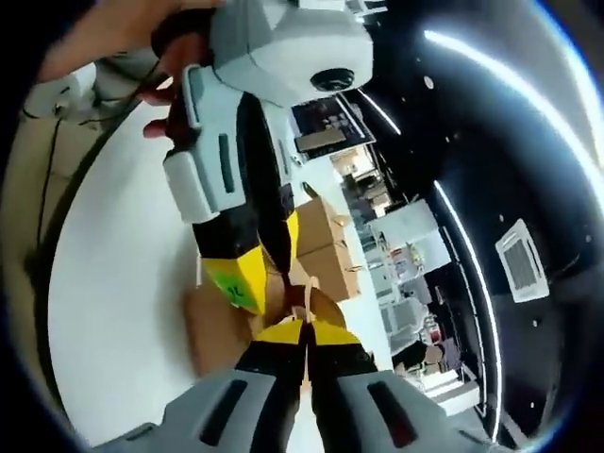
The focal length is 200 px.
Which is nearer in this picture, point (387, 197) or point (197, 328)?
point (197, 328)

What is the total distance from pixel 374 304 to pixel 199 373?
2.988 feet

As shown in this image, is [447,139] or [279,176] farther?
[447,139]

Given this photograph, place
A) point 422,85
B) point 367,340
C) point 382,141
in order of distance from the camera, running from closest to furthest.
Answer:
1. point 367,340
2. point 422,85
3. point 382,141

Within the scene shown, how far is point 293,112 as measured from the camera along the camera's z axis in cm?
71.9

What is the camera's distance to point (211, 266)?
0.308 feet

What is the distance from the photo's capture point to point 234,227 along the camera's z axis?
0.085 metres

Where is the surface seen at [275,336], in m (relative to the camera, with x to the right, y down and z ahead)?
(-0.015, 0.053, 0.086)

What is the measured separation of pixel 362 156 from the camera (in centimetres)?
491.1

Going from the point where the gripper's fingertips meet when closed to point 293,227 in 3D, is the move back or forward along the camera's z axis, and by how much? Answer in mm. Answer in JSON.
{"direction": "forward", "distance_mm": 24}

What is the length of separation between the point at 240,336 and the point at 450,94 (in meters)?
3.264

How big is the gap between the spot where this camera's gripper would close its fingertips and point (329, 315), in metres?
0.013

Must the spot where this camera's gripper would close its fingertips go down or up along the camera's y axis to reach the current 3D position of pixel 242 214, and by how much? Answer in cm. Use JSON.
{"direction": "up", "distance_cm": 6.2}

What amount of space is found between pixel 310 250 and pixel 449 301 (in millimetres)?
5808

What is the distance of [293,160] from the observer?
1.921 ft

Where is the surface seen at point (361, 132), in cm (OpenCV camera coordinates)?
(18.4, -31.8, 59.1)

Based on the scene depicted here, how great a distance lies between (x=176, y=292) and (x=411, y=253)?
4175 millimetres

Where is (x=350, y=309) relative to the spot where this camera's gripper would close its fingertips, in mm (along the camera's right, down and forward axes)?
(117, 181, 409)

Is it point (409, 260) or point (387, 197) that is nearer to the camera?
point (409, 260)

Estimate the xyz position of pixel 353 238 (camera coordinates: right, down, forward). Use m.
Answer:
(0.246, 0.054, 1.028)

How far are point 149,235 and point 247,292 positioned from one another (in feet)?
0.378

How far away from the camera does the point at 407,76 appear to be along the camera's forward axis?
247.3cm

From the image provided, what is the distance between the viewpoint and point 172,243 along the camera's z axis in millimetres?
155

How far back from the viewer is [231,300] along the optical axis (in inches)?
4.17

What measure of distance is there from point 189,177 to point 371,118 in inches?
221.18

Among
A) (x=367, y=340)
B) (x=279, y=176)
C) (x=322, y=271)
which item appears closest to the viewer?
(x=279, y=176)

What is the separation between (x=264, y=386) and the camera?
0.049 metres
